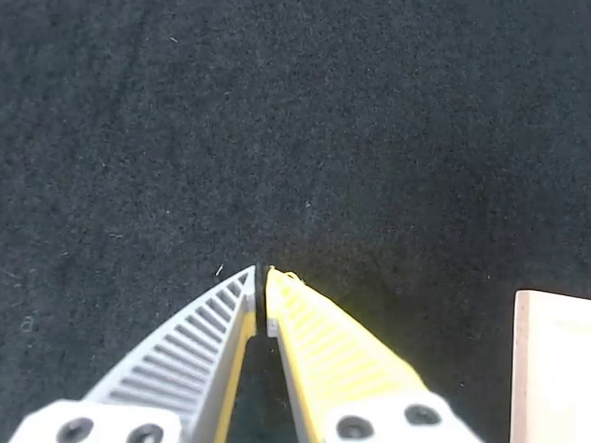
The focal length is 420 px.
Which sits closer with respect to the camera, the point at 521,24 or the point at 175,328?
the point at 175,328

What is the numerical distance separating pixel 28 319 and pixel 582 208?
0.713 feet

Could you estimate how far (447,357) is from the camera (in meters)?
0.160

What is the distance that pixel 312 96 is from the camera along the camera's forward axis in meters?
0.175

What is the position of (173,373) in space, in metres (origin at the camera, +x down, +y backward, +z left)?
(0.032, -0.089, 0.026)

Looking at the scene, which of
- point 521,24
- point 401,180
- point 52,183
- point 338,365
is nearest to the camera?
point 338,365

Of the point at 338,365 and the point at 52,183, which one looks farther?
the point at 52,183

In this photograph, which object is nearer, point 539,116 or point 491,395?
point 491,395

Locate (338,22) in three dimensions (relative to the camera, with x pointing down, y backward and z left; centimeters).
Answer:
(-8.6, -18.4, -1.9)

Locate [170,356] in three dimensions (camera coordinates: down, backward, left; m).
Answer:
(0.030, -0.095, 0.028)

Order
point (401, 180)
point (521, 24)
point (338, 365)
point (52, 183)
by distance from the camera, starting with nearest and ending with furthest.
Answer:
point (338, 365) < point (52, 183) < point (401, 180) < point (521, 24)

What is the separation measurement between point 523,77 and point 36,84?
20.2cm

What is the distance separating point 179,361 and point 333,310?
0.042 metres

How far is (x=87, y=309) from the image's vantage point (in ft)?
0.475

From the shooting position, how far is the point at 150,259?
0.498 feet

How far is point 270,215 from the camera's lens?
162mm

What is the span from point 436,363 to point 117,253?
122mm

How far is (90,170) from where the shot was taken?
155 millimetres

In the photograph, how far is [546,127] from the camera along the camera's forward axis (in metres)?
0.188

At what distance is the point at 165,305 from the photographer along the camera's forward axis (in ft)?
0.489

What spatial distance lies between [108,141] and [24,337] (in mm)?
74

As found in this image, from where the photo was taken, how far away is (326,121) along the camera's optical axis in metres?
0.174

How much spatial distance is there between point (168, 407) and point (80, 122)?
121 mm
